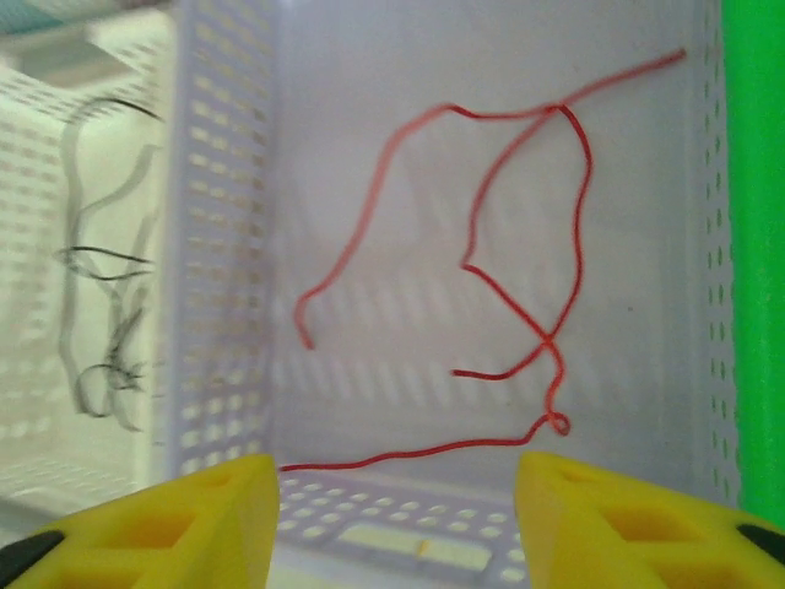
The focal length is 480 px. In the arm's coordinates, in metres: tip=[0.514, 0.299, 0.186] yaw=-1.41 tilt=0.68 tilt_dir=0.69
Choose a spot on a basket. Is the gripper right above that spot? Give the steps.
Basket: at (222, 247)
Going straight down, the gripper lands at: (518, 396)
Error right in the image ~ -0.154 m
Error up in the image ~ 0.084 m
Image right, in the arm's axes = (cos(yaw), sin(yaw)) = (cos(-1.41), sin(-1.41)) = (0.160, -0.987)
Image up, in the arm's axes = (-sin(yaw), cos(yaw)) = (0.987, 0.160)
Move = error right * image right + error up * image up = -0.154 * (0.160, -0.987) + 0.084 * (0.987, 0.160) = (0.058, 0.165) m
Target = tip + move = (0.514, 0.299) + (0.058, 0.165) = (0.572, 0.464) m
Length of the move = sqrt(0.058**2 + 0.165**2) = 0.175 m
Lined up (within 0.02 m)? 0.175 >= 0.02, so no
